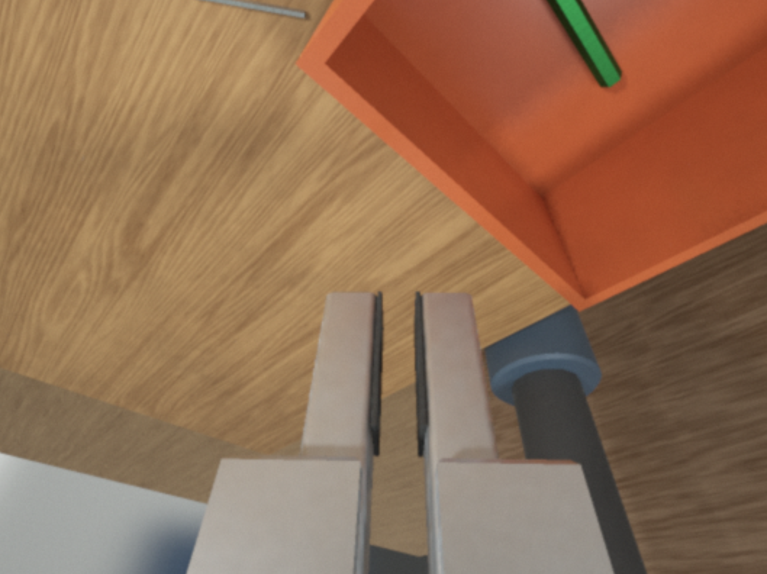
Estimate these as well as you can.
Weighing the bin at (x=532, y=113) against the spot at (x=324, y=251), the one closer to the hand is the bin.
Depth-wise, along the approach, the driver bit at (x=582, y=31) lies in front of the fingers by 4.6 inches.
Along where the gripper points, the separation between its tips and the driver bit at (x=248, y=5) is 5.0 inches.
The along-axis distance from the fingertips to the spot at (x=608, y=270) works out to 2.2 inches.
